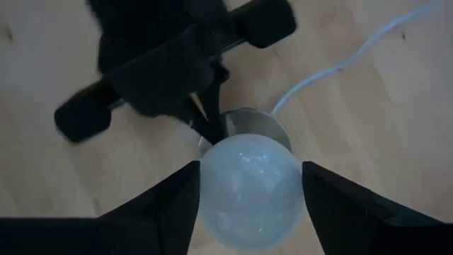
1. What distance lies between the lightbulb at pixel x=252, y=204 and the tips of the gripper?
0.017 metres.
